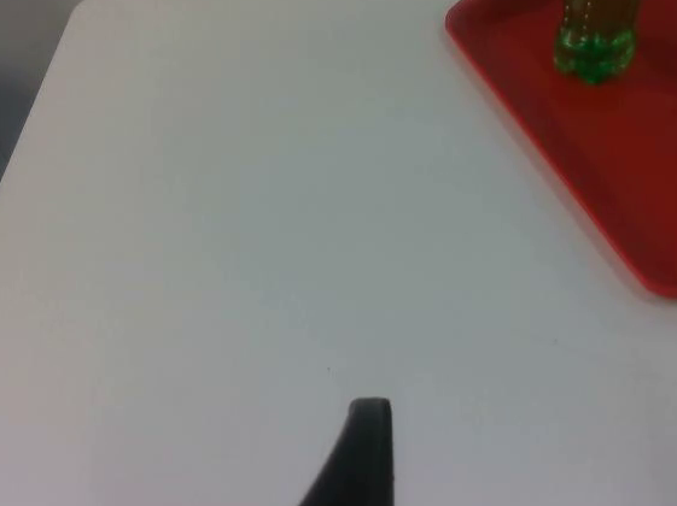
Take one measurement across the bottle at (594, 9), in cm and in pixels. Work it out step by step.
Physical span ~ 5.4 cm
Opposite edges: (564, 5), (637, 15)
Apparent span = sqrt((637 - 564)**2 + (15 - 5)**2) = 74 px
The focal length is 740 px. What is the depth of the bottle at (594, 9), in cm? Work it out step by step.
Distance = focal length * physical span / apparent span = 740 * 5.4 / 74 = 54.0 cm
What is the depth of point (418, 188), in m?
0.540
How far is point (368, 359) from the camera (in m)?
0.451
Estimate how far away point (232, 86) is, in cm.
63.7
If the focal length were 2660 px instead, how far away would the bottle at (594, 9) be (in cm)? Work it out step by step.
Distance = focal length * physical span / apparent span = 2660 * 5.4 / 74 = 194.1 cm
